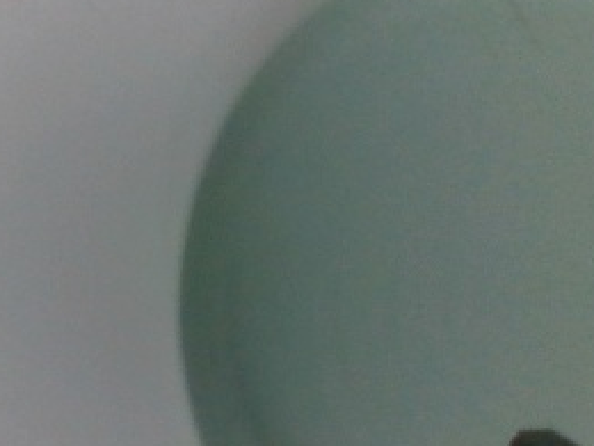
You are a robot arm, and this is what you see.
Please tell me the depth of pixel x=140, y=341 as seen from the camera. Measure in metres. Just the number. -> 0.251
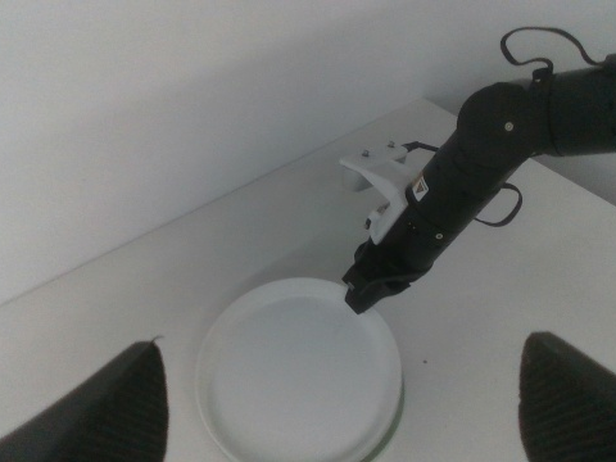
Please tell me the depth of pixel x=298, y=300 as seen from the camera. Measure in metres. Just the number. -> 0.640
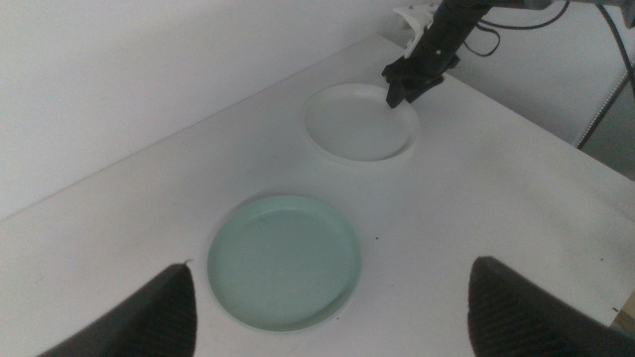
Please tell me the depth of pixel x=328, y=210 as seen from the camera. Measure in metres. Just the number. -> 0.599
